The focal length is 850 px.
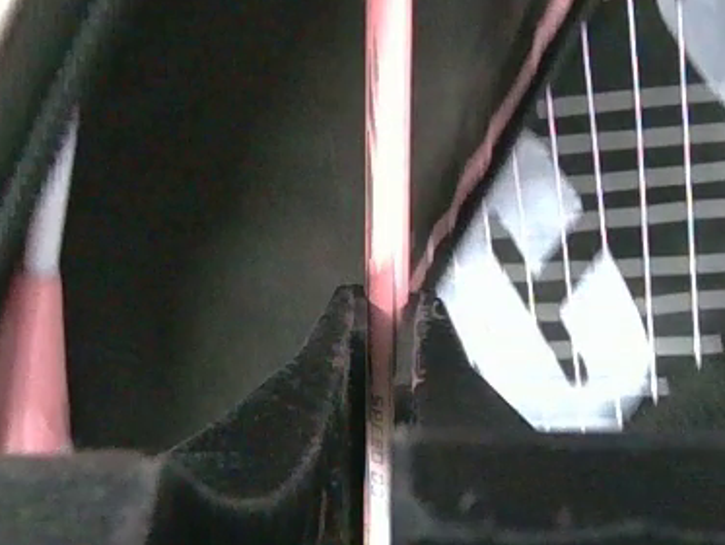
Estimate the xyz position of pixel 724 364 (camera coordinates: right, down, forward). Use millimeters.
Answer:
(84, 22, 192)

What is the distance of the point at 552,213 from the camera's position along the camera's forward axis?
19.3cm

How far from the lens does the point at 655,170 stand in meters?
0.184

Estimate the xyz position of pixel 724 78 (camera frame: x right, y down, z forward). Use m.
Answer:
(0.079, -0.042, 0.174)

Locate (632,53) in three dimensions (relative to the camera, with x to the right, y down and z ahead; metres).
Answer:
(0.059, -0.048, 0.177)

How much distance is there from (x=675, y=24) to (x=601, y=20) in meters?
0.016

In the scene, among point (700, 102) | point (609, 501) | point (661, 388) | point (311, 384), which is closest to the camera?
point (609, 501)

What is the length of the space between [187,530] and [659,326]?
173 millimetres

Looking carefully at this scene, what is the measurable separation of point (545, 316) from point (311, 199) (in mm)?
62

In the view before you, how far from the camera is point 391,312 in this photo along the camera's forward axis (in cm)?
12.9

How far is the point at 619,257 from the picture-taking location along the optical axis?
0.193 meters

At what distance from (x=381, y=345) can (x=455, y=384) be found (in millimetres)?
21

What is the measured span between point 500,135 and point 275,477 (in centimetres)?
12.8

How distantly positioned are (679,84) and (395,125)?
84 mm

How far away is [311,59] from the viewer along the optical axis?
186mm

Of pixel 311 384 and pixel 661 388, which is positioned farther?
pixel 661 388

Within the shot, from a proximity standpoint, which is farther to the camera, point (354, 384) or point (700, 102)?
point (700, 102)

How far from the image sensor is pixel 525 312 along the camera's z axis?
0.663 ft

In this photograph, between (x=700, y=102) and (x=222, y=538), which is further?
(x=700, y=102)

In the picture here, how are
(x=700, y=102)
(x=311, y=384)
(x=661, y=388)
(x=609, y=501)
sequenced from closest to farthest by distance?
(x=609, y=501)
(x=311, y=384)
(x=700, y=102)
(x=661, y=388)

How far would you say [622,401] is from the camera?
202 millimetres

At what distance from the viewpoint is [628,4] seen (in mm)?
174

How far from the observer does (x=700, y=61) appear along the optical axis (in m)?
0.174
